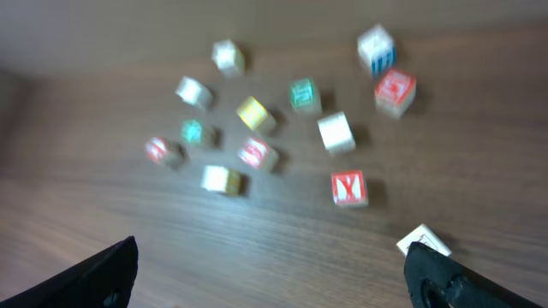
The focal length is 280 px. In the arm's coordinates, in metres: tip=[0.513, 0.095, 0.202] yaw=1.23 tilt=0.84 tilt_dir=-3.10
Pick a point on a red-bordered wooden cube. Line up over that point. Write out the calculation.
Red-bordered wooden cube: at (347, 180)
Spot straight below the gripper: (352, 252)
Offset right in the picture ≈ 0.005 m
Offset up in the picture ≈ 0.067 m
Picture right, in the arm's axes = (cos(yaw), sin(yaw)) = (cos(1.23), sin(1.23)) = (0.334, 0.942)
Picture up, in the arm's axes = (-sin(yaw), cos(yaw)) = (-0.942, 0.334)
Move = offset right · picture right + offset up · picture up = 0.005 · (0.334, 0.942) + 0.067 · (-0.942, 0.334) = (-0.061, 0.027) m
Target = tip + move = (0.513, 0.095) + (-0.061, 0.027) = (0.452, 0.122) m
Length of the move = √((-0.061)² + 0.027²) = 0.067 m
Lined up already (within 0.02 m)? 0.067 ≥ 0.02, so no
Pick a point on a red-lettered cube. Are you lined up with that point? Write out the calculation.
Red-lettered cube: at (258, 154)
Spot straight below the gripper: (352, 252)
Offset right in the picture ≈ -0.097 m
Offset up in the picture ≈ 0.110 m
Picture right, in the arm's axes = (cos(yaw), sin(yaw)) = (cos(1.23), sin(1.23)) = (0.334, 0.942)
Picture up, in the arm's axes = (-sin(yaw), cos(yaw)) = (-0.942, 0.334)
Move = offset right · picture right + offset up · picture up = -0.097 · (0.334, 0.942) + 0.110 · (-0.942, 0.334) = (-0.136, -0.055) m
Target = tip + move = (0.513, 0.095) + (-0.136, -0.055) = (0.377, 0.040) m
Length of the move = √((-0.136)² + (-0.055)²) = 0.147 m
Lined up (within 0.02 m)? 0.147 ≥ 0.02, so no
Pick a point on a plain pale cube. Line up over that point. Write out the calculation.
Plain pale cube: at (336, 133)
Spot straight below the gripper: (352, 252)
Offset right in the picture ≈ -0.004 m
Offset up in the picture ≈ 0.122 m
Picture right, in the arm's axes = (cos(yaw), sin(yaw)) = (cos(1.23), sin(1.23)) = (0.334, 0.942)
Picture up, in the arm's axes = (-sin(yaw), cos(yaw)) = (-0.942, 0.334)
Move = offset right · picture right + offset up · picture up = -0.004 · (0.334, 0.942) + 0.122 · (-0.942, 0.334) = (-0.116, 0.037) m
Target = tip + move = (0.513, 0.095) + (-0.116, 0.037) = (0.397, 0.132) m
Length of the move = √((-0.116)² + 0.037²) = 0.122 m
Lined up already (within 0.02 m)? 0.122 ≥ 0.02, so no
